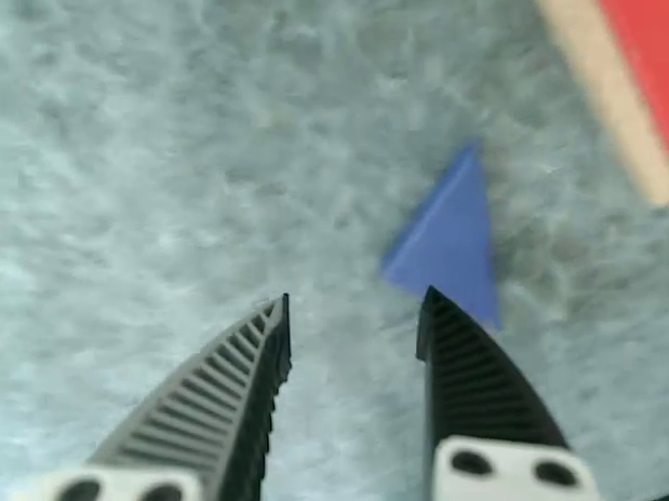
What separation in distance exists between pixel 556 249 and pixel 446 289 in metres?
0.036

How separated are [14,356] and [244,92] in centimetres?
13.3

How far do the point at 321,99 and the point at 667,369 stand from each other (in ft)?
0.537

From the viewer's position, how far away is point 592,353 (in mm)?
182

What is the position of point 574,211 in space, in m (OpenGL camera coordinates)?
(0.073, 0.012, -0.151)

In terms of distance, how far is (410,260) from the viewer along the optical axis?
15.7 cm

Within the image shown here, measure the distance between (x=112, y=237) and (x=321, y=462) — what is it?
0.128 m

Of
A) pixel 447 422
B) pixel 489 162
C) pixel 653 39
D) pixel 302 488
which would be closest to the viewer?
pixel 447 422

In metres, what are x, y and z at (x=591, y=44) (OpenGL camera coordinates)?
(0.062, 0.050, -0.120)

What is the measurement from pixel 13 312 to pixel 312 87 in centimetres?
13.0

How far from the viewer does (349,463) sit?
0.213 m

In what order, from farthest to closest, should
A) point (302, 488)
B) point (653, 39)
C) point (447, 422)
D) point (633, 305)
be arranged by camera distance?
1. point (302, 488)
2. point (633, 305)
3. point (653, 39)
4. point (447, 422)

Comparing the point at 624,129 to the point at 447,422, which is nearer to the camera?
the point at 447,422

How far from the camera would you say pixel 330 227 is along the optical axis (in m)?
0.155

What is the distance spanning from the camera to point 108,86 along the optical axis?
13.4cm

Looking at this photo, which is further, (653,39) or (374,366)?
(374,366)

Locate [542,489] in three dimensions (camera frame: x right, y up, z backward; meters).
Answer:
(0.029, -0.034, -0.070)

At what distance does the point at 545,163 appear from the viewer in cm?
14.4

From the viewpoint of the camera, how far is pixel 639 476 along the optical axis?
225 mm

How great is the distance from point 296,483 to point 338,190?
142mm

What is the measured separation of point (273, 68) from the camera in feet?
0.432

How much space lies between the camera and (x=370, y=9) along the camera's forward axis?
0.409 ft
